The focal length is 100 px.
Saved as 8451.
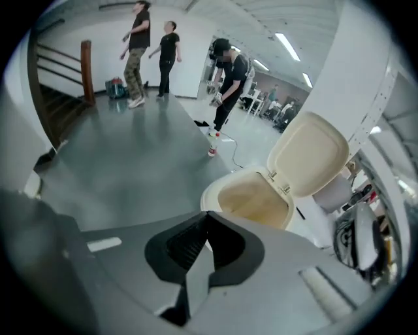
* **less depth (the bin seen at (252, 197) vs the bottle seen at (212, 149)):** bin
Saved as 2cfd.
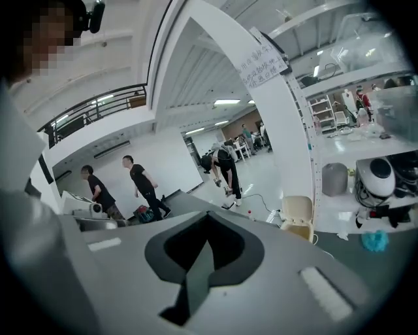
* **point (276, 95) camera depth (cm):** 42.9
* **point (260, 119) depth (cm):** 498.6
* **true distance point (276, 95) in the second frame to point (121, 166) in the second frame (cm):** 435.9
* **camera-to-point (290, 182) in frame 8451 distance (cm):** 25.7
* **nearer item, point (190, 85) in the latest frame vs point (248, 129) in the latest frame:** point (190, 85) in the latest frame
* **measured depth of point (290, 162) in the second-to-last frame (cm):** 24.3
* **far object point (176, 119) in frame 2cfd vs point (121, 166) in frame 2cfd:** point (176, 119) in frame 2cfd
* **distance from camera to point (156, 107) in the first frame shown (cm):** 149.3
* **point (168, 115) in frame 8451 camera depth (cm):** 133.7
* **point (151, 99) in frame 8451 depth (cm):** 176.8
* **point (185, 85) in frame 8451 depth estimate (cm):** 301.7
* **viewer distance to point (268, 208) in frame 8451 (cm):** 31.9
